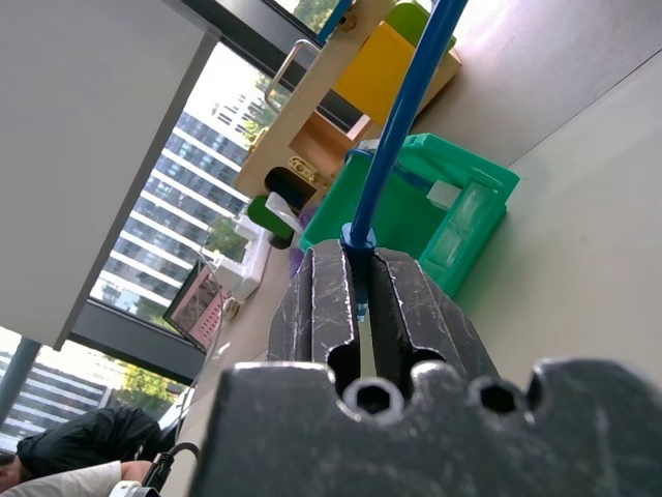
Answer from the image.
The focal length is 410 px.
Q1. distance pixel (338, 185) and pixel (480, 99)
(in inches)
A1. 6.4 inches

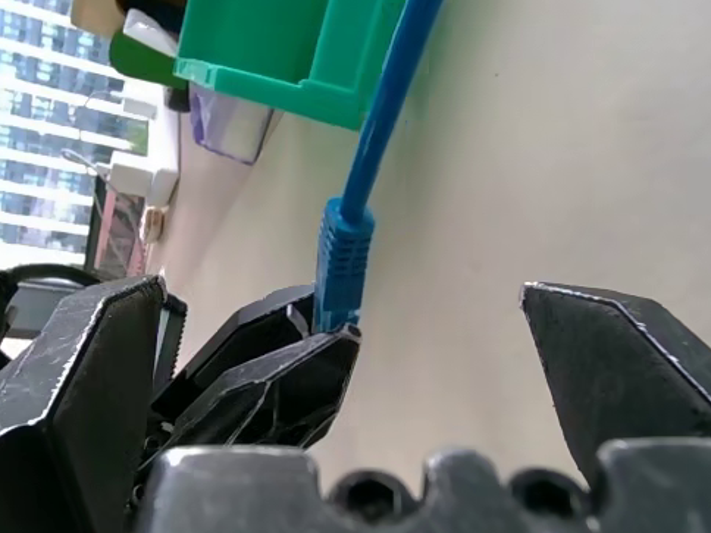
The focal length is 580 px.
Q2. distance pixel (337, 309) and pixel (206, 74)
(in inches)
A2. 7.0 inches

